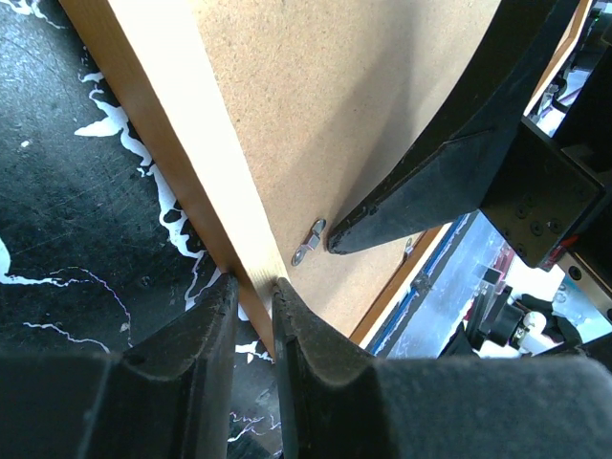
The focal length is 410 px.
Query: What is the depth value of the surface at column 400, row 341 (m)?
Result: Depth: 0.469 meters.
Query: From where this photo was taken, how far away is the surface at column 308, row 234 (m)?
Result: It's 0.173 meters away.
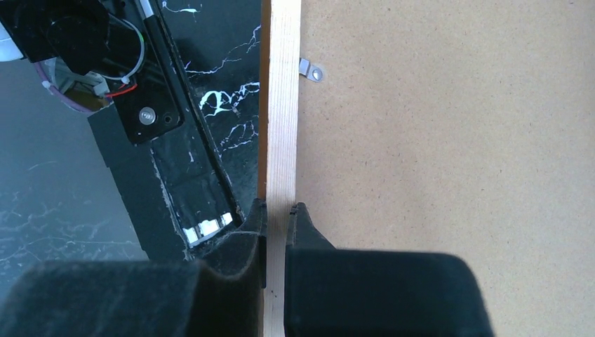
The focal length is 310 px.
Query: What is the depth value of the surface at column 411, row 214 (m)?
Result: Depth: 0.200 meters.
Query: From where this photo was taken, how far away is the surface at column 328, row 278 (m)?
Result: It's 0.032 meters away.
